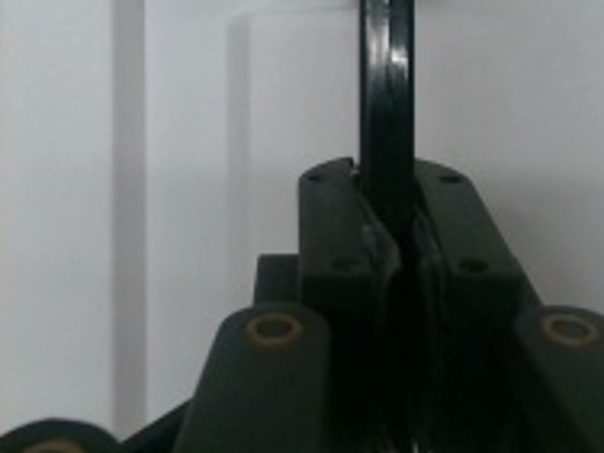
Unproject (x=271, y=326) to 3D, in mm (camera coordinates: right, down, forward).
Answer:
(-3, 11, 76)

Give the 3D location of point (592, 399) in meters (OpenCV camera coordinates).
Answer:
(0.026, 0.015, 0.062)

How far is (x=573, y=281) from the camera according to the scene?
15.2 cm

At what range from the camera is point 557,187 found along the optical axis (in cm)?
15.1

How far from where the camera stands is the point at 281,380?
0.066 m

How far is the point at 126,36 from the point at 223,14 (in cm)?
2.4

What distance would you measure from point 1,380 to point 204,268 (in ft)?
0.197

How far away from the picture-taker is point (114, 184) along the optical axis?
0.164 meters

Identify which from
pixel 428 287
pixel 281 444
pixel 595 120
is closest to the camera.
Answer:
pixel 281 444

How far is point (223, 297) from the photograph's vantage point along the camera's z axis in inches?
6.55

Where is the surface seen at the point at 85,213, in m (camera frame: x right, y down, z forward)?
(-0.051, -0.003, 0.166)

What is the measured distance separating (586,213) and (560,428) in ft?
0.325

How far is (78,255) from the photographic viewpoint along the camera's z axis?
16.8 centimetres

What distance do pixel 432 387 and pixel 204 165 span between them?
0.098 metres

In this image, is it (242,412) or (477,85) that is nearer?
(242,412)

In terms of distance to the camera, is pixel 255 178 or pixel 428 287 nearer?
pixel 428 287

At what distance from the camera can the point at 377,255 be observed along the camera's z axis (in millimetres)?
85

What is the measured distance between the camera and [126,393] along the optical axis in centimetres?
17.1

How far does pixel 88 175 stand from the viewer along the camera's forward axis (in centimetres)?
16.6

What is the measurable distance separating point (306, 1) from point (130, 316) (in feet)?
0.282

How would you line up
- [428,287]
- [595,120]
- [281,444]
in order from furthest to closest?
[595,120], [428,287], [281,444]

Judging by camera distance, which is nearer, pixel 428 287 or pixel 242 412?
pixel 242 412

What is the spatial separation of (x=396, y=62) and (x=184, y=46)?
8.8cm
